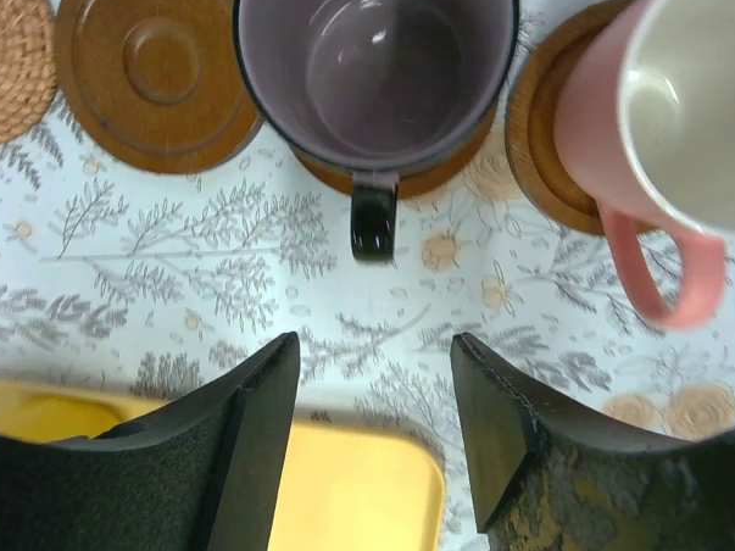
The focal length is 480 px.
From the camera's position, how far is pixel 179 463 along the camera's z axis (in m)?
0.063

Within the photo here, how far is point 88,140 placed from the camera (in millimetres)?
257

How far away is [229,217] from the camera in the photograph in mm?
259

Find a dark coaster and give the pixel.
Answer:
(440, 172)

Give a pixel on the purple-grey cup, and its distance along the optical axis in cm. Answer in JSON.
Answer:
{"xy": [373, 60], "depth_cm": 22.7}

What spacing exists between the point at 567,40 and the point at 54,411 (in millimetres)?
326

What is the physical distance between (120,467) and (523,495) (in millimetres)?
61

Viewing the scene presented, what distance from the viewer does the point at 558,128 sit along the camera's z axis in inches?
8.30

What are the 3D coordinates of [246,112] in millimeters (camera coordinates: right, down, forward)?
(-59, -80, 237)

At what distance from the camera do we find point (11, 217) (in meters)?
0.270

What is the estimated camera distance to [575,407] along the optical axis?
86mm

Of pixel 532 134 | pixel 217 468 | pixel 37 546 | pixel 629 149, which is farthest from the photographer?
pixel 532 134

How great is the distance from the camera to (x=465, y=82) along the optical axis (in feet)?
0.699

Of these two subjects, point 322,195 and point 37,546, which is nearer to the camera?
point 37,546

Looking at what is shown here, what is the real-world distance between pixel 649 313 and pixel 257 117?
0.639 feet

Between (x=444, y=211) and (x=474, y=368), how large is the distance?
5.71 inches

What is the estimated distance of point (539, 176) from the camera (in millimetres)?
231

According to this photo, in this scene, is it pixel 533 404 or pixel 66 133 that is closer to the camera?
pixel 533 404

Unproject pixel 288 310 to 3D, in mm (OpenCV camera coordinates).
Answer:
(-44, 19, 268)
